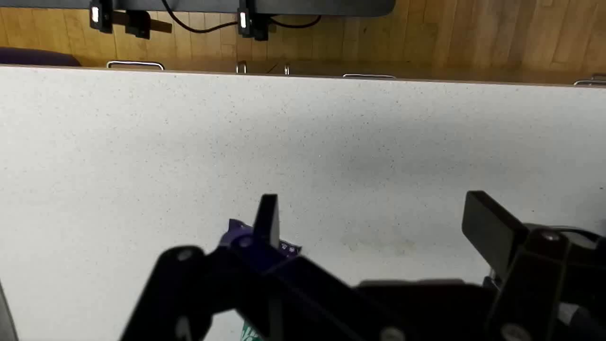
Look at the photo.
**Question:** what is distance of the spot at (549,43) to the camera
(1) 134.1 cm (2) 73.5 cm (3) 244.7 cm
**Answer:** 1

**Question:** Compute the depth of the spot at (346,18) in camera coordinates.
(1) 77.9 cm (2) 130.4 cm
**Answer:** 2

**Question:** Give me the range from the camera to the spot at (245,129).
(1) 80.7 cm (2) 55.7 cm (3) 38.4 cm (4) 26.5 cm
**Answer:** 2

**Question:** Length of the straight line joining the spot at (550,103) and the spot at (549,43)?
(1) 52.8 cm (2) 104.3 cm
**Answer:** 2

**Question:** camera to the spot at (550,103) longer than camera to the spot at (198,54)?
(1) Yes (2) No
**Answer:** 2

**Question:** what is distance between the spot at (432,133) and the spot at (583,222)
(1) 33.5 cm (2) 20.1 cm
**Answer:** 1

